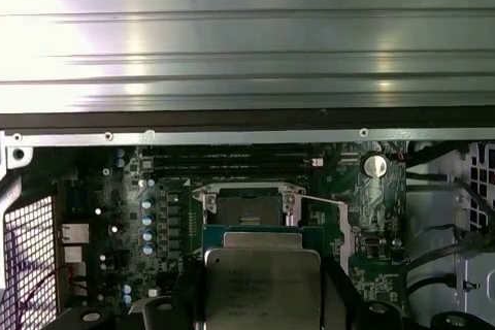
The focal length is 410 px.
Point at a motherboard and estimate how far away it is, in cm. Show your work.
Location: (149, 209)
Edges: (60, 231), (405, 223)
Size in the image = √((405 - 60)² + (231 - 223)²) = 345 px
Actual size ≈ 30.4 cm
Distance = focal length × actual size / size in the image = 410 × 30.4 / 345 = 36.1 cm
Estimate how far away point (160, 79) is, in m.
0.39
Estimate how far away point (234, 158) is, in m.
0.37
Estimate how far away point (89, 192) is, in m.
0.37
